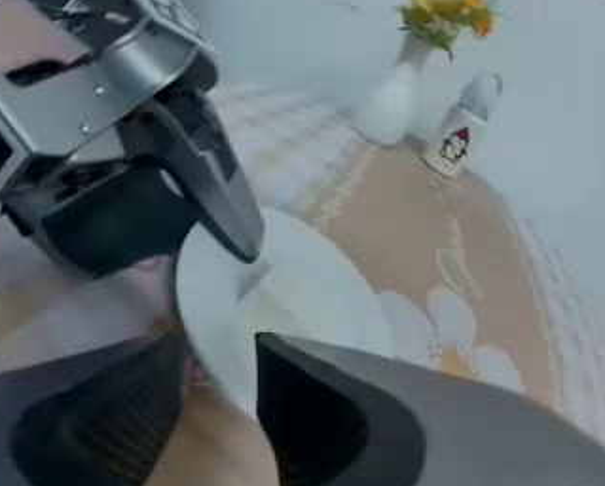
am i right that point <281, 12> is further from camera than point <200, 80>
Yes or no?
Yes
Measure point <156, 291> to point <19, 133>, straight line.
Approx. 11.8 centimetres
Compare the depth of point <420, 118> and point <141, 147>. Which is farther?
Point <420, 118>
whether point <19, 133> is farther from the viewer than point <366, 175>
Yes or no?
No
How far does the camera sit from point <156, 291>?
Approx. 15.4 centimetres
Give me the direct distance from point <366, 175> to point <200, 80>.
Approx. 31.6 centimetres
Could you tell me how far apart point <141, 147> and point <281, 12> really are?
Approx. 86.9 centimetres
